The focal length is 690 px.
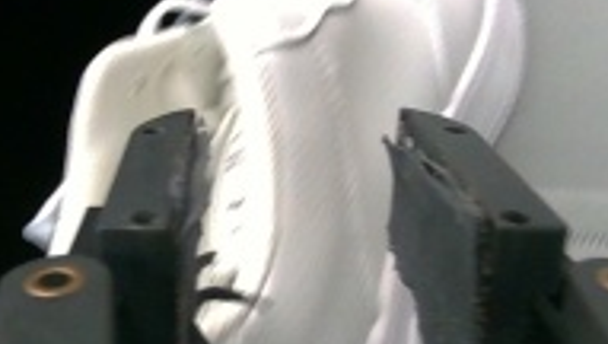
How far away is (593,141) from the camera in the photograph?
0.716 ft

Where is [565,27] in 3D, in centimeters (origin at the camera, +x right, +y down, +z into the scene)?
(9.6, -5.4, 26.2)

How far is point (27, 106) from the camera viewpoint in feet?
3.993

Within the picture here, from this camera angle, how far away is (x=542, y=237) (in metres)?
0.075

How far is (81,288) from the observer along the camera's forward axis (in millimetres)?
68

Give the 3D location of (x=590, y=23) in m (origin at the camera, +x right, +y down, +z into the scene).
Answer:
(0.101, -0.053, 0.253)

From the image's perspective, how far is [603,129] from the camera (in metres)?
0.219

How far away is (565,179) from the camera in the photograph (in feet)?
0.708

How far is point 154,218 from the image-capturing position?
0.078 metres

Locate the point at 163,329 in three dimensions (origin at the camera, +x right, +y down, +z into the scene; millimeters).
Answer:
(-16, 18, 78)

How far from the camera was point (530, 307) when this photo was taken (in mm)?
77

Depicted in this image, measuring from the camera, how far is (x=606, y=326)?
0.065 m
